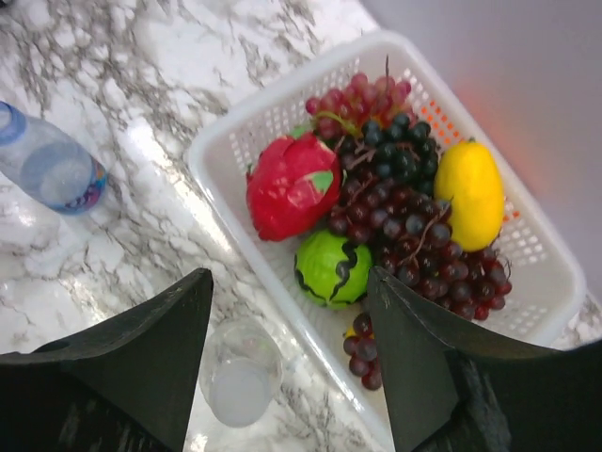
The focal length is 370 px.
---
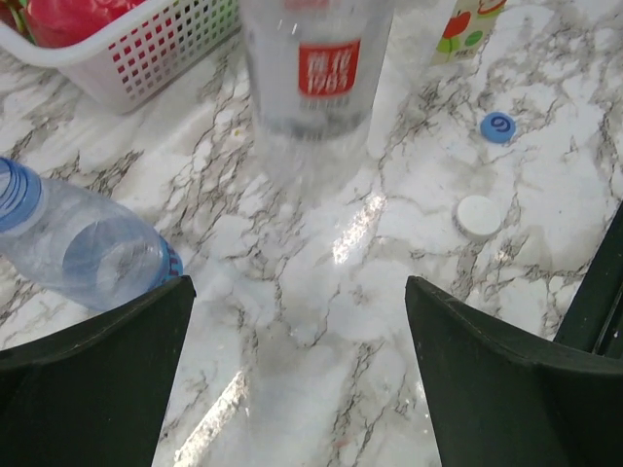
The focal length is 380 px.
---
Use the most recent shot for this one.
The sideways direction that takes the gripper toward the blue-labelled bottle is left.
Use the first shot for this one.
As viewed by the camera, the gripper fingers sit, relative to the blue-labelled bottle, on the right.
